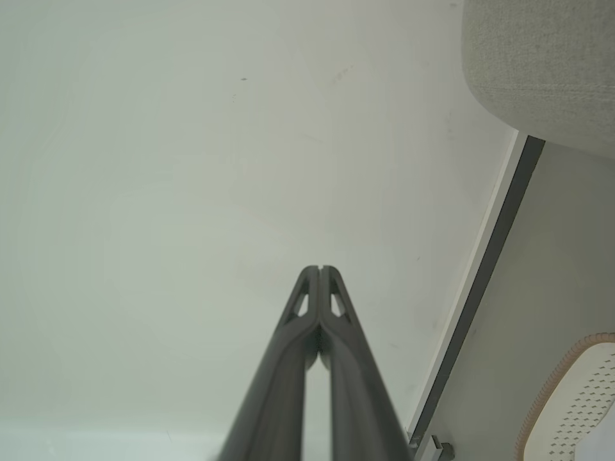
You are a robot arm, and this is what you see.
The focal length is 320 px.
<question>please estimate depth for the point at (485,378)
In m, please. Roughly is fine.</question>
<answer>0.72 meters</answer>
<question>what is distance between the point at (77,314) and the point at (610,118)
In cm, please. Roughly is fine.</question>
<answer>97 centimeters</answer>
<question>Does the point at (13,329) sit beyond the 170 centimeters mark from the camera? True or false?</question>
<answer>false</answer>
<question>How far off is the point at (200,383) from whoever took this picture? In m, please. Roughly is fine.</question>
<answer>0.87 meters</answer>
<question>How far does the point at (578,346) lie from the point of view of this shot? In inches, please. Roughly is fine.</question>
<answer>13 inches</answer>
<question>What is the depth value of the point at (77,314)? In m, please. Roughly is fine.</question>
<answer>0.75 meters</answer>
